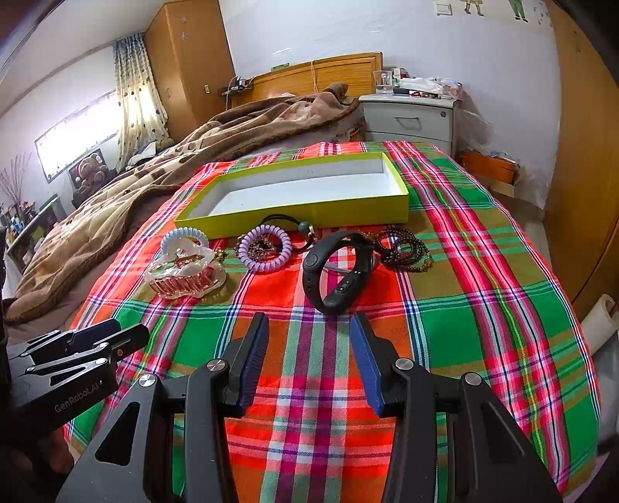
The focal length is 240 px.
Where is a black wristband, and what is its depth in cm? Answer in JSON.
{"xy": [342, 296], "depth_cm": 17.0}
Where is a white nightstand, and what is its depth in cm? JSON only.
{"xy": [402, 117], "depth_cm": 78.9}
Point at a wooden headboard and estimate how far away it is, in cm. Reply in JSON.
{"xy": [351, 69], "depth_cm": 106.3}
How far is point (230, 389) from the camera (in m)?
0.069
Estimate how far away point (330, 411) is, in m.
0.118
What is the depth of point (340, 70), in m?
1.108
